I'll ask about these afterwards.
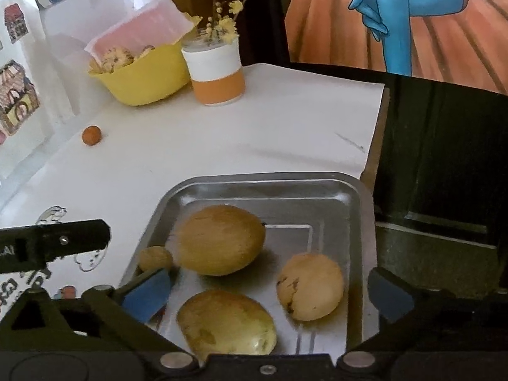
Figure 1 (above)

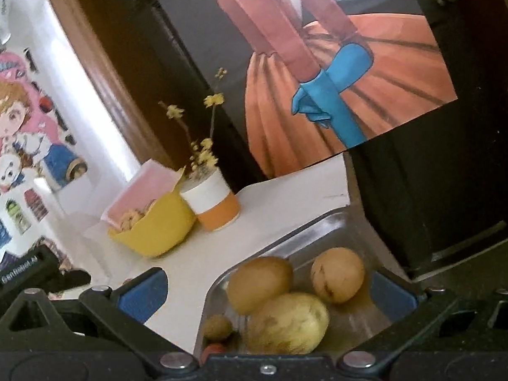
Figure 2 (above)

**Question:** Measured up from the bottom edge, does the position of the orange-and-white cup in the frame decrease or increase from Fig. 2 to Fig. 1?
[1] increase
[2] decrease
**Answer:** [1]

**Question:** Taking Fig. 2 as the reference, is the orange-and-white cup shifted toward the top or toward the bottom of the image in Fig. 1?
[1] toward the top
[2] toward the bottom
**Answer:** [1]

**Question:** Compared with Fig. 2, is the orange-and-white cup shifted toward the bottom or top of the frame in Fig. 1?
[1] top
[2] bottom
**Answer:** [1]

